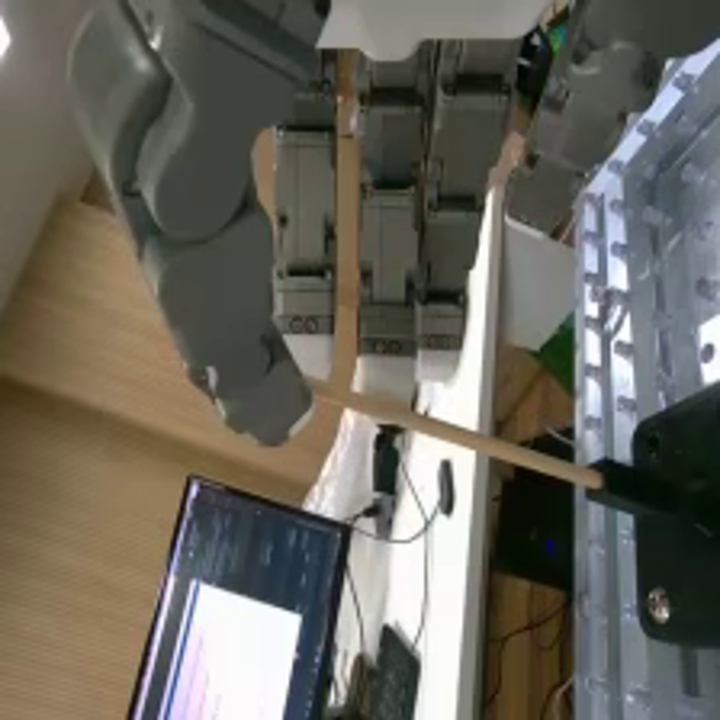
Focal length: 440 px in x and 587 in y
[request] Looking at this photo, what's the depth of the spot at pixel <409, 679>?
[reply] 22.9 inches
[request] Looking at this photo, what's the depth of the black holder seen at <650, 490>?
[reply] 6.2 inches
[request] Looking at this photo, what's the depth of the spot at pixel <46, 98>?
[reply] 95.7 inches
